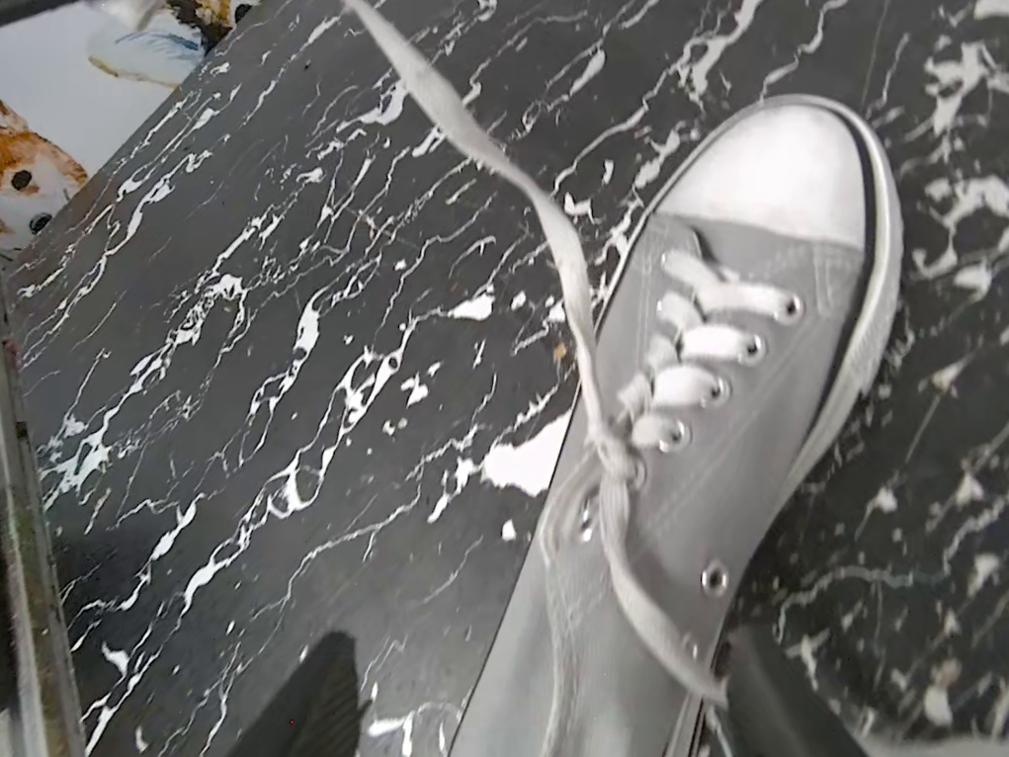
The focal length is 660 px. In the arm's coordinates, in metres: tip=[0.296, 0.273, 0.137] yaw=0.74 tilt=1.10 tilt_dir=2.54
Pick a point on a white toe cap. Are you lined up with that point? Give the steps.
White toe cap: pixel (775, 171)
Going straight down, the gripper lands at: (742, 713)
Offset right in the picture ~ 0.040 m
Offset up in the picture ~ 0.138 m
Picture right, in the arm's axes = (cos(yaw), sin(yaw)) = (cos(0.74), sin(0.74)) = (0.738, 0.674)
Picture up, in the arm's axes = (-sin(yaw), cos(yaw)) = (-0.674, 0.738)
Move = offset right * picture right + offset up * picture up = 0.040 * (0.738, 0.674) + 0.138 * (-0.674, 0.738) = (-0.063, 0.129) m
New position = tip + move = (0.296, 0.273) + (-0.063, 0.129) = (0.233, 0.402) m
Length of the move = sqrt((-0.063)**2 + 0.129**2) = 0.144 m
Lined up (within 0.02 m)? 0.144 >= 0.02, so no
